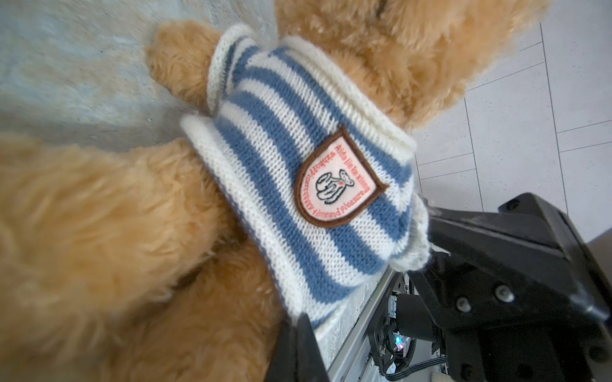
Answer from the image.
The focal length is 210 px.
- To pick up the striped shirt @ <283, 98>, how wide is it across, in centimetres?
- 7.2cm
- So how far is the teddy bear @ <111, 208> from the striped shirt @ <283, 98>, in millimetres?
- 70mm
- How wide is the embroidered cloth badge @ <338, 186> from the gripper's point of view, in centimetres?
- 3.5cm
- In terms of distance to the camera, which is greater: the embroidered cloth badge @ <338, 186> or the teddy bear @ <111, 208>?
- The embroidered cloth badge
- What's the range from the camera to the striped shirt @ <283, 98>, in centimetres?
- 9.1cm
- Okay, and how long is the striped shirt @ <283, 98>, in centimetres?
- 14.2cm
